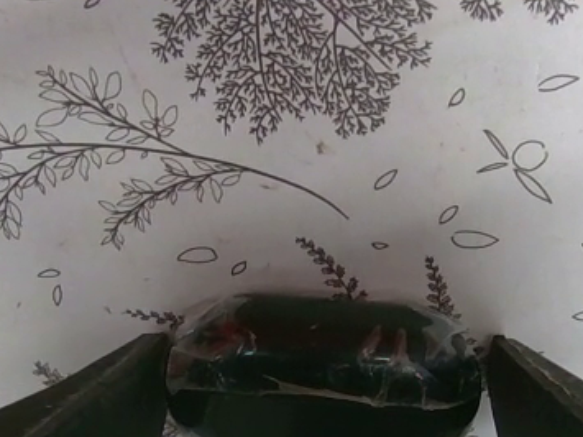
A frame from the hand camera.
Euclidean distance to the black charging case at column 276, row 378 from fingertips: 0.026 meters.
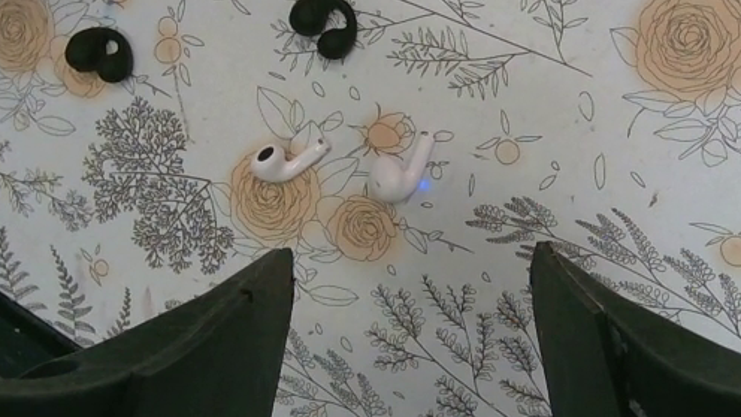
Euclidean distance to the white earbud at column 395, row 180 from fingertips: 0.076 meters.
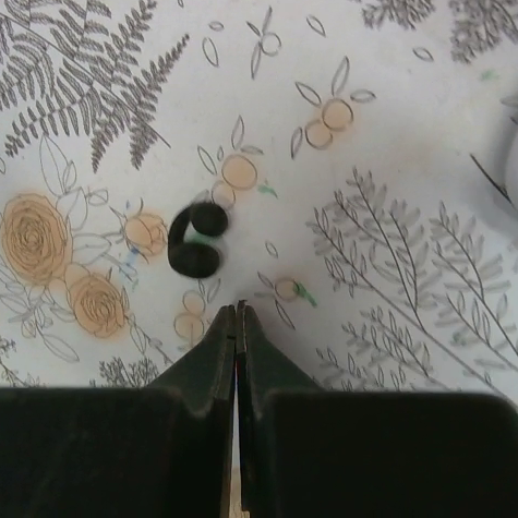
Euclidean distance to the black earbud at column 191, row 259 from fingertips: 0.026 meters.
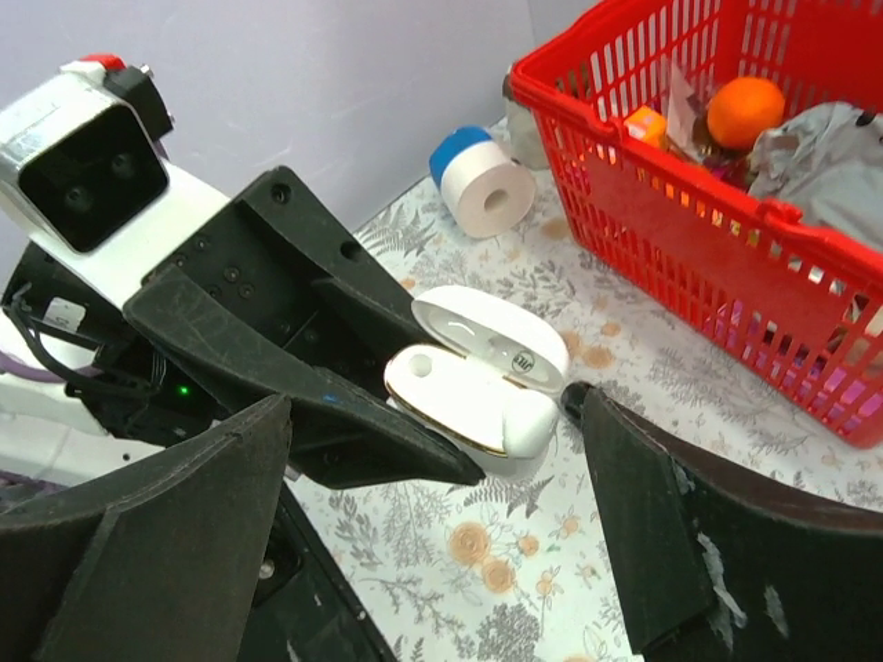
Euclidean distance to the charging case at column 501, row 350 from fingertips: 0.026 meters.
